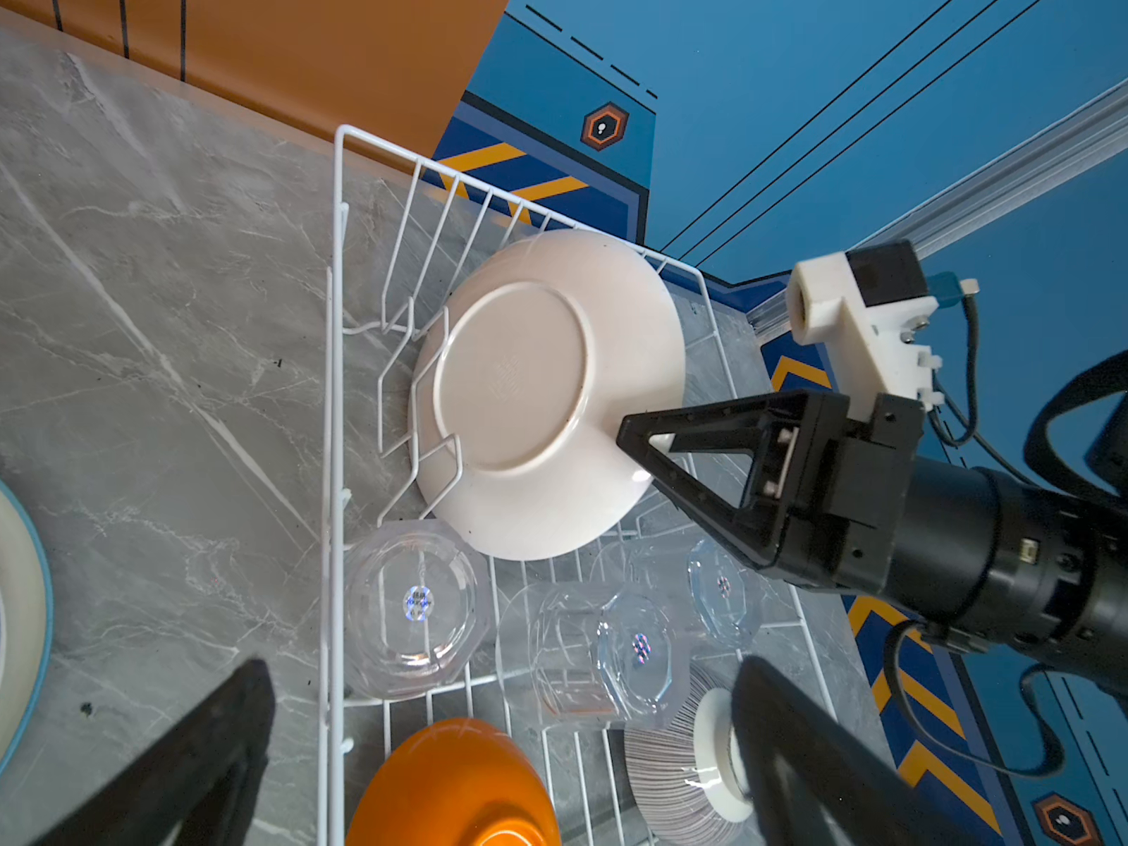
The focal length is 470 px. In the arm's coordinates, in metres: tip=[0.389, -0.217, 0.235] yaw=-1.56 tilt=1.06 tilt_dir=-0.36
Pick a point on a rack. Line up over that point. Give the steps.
Rack: at (446, 256)
Going straight down, the gripper lands at: (344, 686)
Error right in the picture ≈ 0.076 m
Error up in the picture ≈ 0.325 m
Picture right, in the arm's axes = (cos(yaw), sin(yaw)) = (cos(-1.56), sin(-1.56)) = (0.011, -1.000)
Picture up, in the arm's axes = (-sin(yaw), cos(yaw)) = (1.000, 0.011)
Move = error right · picture right + error up · picture up = 0.076 · (0.011, -1.000) + 0.325 · (1.000, 0.011) = (0.326, -0.072) m
Target = tip + move = (0.389, -0.217) + (0.326, -0.072) = (0.715, -0.289) m
Length of the move = √(0.326² + (-0.072)²) = 0.334 m
Already lined up (within 0.02 m)? 0.334 ≥ 0.02, so no
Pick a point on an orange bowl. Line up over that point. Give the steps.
Orange bowl: at (455, 791)
Going straight down, the gripper lands at: (344, 686)
Error right in the picture ≈ 0.072 m
Error up in the picture ≈ -0.041 m
Picture right, in the arm's axes = (cos(yaw), sin(yaw)) = (cos(-1.56), sin(-1.56)) = (0.011, -1.000)
Picture up, in the arm's axes = (-sin(yaw), cos(yaw)) = (1.000, 0.011)
Move = error right · picture right + error up · picture up = 0.072 · (0.011, -1.000) + (-0.041) · (1.000, 0.011) = (-0.040, -0.072) m
Target = tip + move = (0.389, -0.217) + (-0.040, -0.072) = (0.349, -0.289) m
Length of the move = √((-0.040)² + (-0.072)²) = 0.082 m
Already lined up (within 0.02 m)? 0.082 ≥ 0.02, so no
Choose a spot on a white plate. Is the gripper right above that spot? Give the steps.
White plate: at (563, 350)
Going straight down, the gripper lands at: (344, 686)
Error right in the picture ≈ 0.089 m
Error up in the picture ≈ 0.152 m
Picture right, in the arm's axes = (cos(yaw), sin(yaw)) = (cos(-1.56), sin(-1.56)) = (0.011, -1.000)
Picture up, in the arm's axes = (-sin(yaw), cos(yaw)) = (1.000, 0.011)
Move = error right · picture right + error up · picture up = 0.089 · (0.011, -1.000) + 0.152 · (1.000, 0.011) = (0.153, -0.087) m
Target = tip + move = (0.389, -0.217) + (0.153, -0.087) = (0.542, -0.304) m
Length of the move = √(0.153² + (-0.087)²) = 0.176 m
Lined up (within 0.02 m)? 0.176 ≥ 0.02, so no
